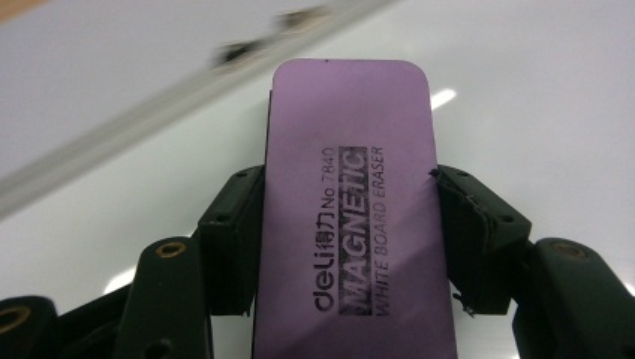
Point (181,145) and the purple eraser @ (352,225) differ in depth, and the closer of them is the purple eraser @ (352,225).
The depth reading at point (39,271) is 12.4 cm.
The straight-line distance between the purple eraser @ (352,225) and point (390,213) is 1.0 cm.
